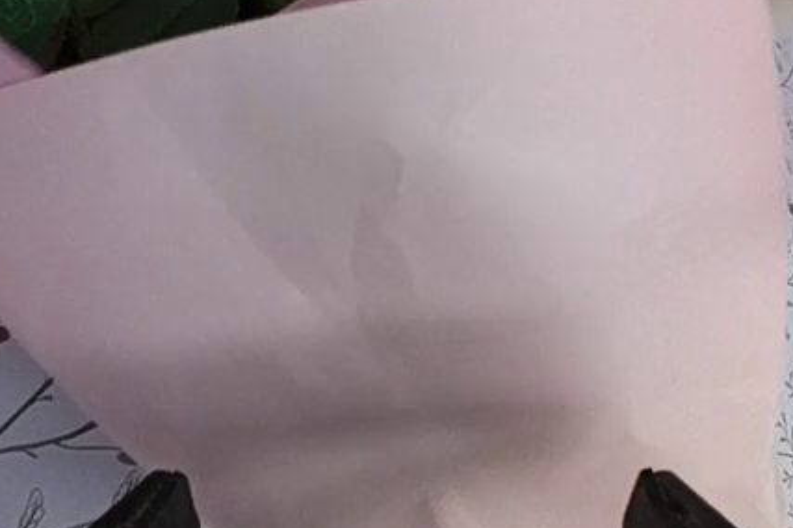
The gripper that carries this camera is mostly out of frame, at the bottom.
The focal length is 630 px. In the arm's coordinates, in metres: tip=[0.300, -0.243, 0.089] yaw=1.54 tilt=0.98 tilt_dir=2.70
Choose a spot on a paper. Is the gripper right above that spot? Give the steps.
Paper: pixel (413, 266)
Going straight down, the gripper lands at: (364, 502)
Error right in the image ≈ -0.008 m, after correcting for the viewing angle (in raw pixels, the point is right of the landing spot)
Error up in the image ≈ 0.038 m
Image right, in the arm's axes = (cos(yaw), sin(yaw)) = (cos(1.54), sin(1.54)) = (0.031, 1.000)
Image up, in the arm's axes = (-sin(yaw), cos(yaw)) = (-1.000, 0.031)
Move = error right · image right + error up · image up = -0.008 · (0.031, 1.000) + 0.038 · (-1.000, 0.031) = (-0.038, -0.007) m
New position = tip + move = (0.300, -0.243) + (-0.038, -0.007) = (0.262, -0.250) m
Distance to move = √((-0.038)² + (-0.007)²) = 0.039 m
Lined up (within 0.02 m)? 0.039 ≥ 0.02, so no
